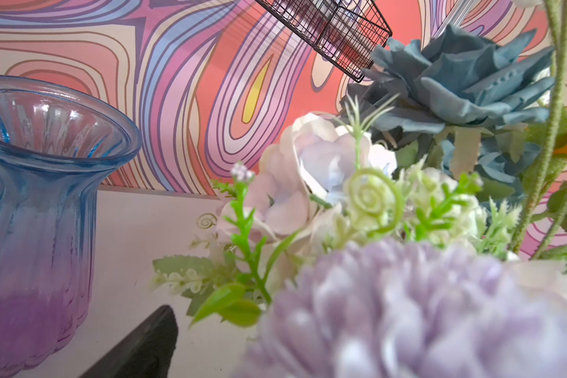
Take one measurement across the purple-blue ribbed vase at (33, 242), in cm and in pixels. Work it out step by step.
True span ≈ 23.2 cm
Edges: (30, 366), (39, 81)
Apparent span = √((39 - 30)² + (366 - 81)²) = 285 px
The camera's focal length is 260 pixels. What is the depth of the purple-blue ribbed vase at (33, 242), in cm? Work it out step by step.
Distance = focal length · true span / apparent span = 260 · 23.2 / 285 = 21.2 cm
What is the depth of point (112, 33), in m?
0.377
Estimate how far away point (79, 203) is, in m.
0.198
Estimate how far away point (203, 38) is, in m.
0.449
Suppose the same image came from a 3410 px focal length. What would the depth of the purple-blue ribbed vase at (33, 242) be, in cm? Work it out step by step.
Distance = focal length · true span / apparent span = 3410 · 23.2 / 285 = 277.6 cm
